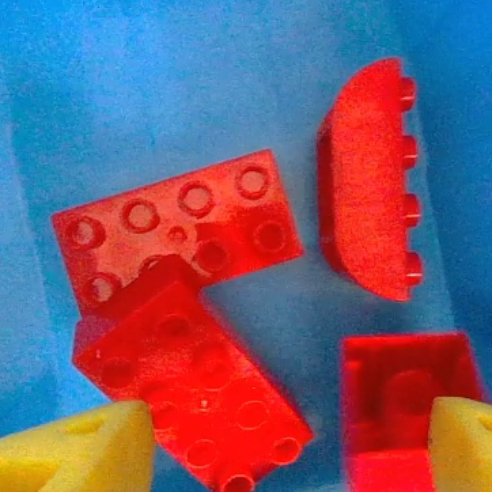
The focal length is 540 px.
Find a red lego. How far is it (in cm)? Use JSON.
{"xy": [366, 152], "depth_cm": 14.0}
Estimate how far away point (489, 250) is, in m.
0.137
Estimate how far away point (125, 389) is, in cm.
13.0
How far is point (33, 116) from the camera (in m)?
0.164
